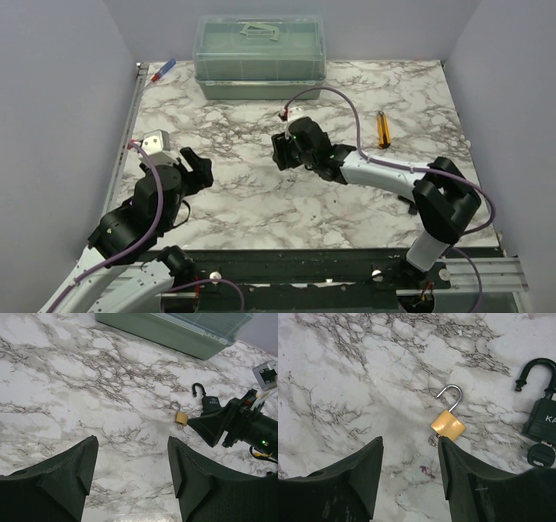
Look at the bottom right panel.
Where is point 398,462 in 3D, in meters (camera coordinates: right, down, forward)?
(-0.029, 0.061, 0.241)

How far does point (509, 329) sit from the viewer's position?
227mm

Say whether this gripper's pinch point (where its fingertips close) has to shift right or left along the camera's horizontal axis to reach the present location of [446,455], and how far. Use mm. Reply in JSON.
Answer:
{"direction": "right", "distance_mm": 25}

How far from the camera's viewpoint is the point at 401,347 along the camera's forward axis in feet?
0.820

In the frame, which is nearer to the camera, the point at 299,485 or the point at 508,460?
the point at 299,485

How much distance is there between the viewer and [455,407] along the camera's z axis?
0.764 feet

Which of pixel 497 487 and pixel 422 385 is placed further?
pixel 422 385

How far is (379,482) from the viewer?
24.3cm

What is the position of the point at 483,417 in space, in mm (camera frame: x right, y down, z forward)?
(86, -1, 226)

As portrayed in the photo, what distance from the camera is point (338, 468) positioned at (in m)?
0.083

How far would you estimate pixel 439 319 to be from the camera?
0.799 ft

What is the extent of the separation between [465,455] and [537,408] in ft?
0.510

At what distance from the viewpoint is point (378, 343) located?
0.256m

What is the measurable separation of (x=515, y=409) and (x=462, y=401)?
68mm

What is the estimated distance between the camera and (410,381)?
245 mm

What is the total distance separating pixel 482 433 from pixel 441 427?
5.6 centimetres

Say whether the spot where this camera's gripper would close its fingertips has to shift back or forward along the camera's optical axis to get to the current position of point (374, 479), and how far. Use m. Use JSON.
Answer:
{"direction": "back", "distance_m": 0.030}

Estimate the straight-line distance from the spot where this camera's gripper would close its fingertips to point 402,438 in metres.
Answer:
0.095

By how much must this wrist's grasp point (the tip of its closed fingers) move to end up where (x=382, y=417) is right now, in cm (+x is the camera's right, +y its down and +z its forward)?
(-4.6, -2.1, 9.9)

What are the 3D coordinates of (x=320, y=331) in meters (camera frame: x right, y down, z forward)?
(-0.159, -0.142, 0.274)

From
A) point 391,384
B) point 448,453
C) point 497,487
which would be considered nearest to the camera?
point 497,487

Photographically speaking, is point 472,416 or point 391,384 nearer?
point 472,416

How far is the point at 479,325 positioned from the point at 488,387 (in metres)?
0.087

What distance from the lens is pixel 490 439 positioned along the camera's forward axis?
0.223 metres

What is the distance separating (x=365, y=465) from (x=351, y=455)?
0.035 ft

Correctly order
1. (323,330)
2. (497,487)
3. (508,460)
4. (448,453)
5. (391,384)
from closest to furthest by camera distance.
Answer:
(497,487) → (448,453) → (508,460) → (391,384) → (323,330)

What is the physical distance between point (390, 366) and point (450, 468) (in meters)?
0.192
